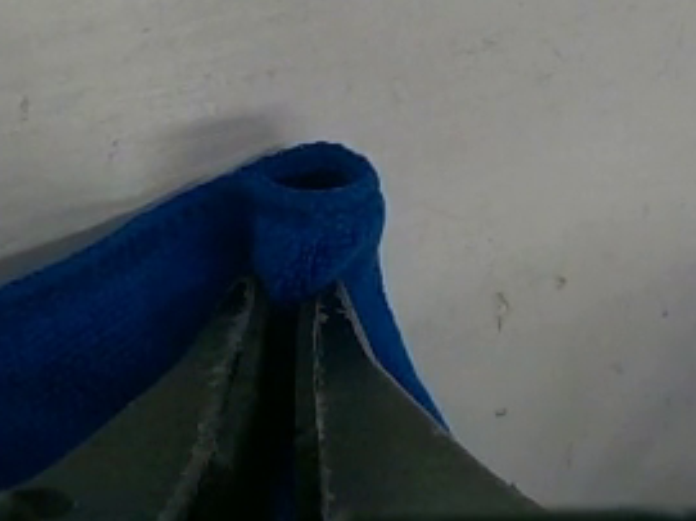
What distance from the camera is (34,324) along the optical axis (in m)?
0.14

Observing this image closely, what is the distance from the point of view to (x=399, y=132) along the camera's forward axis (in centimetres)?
16.9

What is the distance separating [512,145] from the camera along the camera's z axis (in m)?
0.18

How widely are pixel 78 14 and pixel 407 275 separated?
7.2 cm

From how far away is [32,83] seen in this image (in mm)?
135

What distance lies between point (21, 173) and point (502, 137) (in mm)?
85

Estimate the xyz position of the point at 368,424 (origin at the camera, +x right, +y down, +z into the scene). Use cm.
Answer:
(0.2, 1.5, 9.4)

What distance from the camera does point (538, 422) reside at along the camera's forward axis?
199 millimetres

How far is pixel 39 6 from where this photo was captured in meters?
0.13

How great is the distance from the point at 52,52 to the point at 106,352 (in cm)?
4.3

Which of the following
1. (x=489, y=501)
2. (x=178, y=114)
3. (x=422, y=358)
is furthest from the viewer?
(x=422, y=358)

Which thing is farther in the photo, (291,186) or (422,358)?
(422,358)

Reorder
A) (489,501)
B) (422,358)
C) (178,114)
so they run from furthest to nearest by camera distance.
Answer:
(422,358)
(178,114)
(489,501)

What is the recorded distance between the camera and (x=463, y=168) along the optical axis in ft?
0.58

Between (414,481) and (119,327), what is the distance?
7.4 centimetres

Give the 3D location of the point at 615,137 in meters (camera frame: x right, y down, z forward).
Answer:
(0.053, -0.024, 0.196)

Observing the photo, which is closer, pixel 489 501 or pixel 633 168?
pixel 489 501

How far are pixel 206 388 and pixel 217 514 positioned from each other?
0.100 feet

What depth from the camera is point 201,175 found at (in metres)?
0.15

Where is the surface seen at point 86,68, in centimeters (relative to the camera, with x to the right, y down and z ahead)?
(-3.7, -2.7, 13.9)

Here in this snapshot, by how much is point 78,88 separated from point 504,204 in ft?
0.27

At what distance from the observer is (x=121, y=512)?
0.07 metres

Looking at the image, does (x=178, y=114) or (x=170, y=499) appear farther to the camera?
(x=178, y=114)
